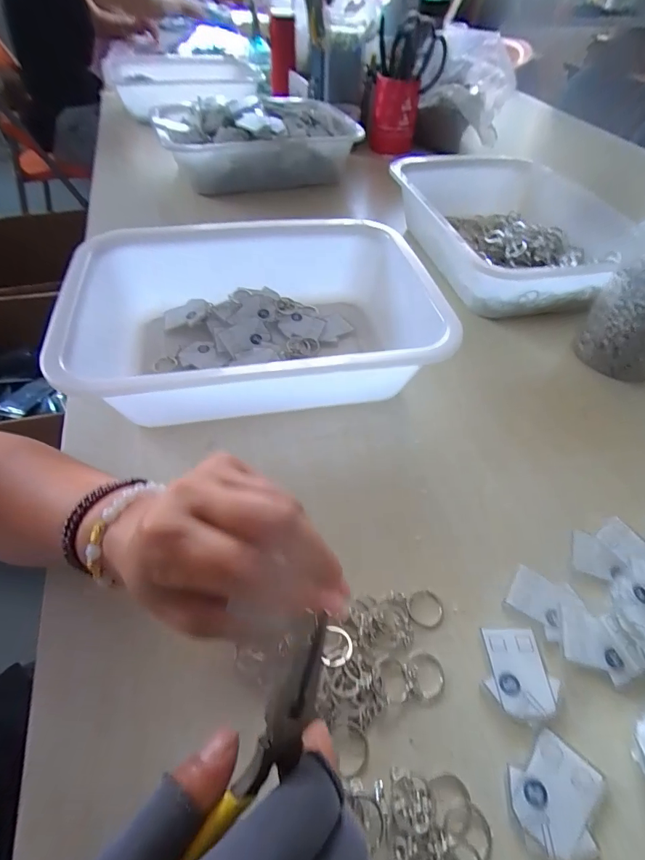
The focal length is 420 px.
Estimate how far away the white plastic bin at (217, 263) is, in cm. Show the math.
Edge pixels: (42, 344), (459, 318)
True span ~ 42.1 cm
Apparent span = sqrt((459 - 42)**2 + (344 - 318)**2) = 418 px
Depth = focal length * true span / apparent span = 420 * 42.1 / 418 = 42.3 cm
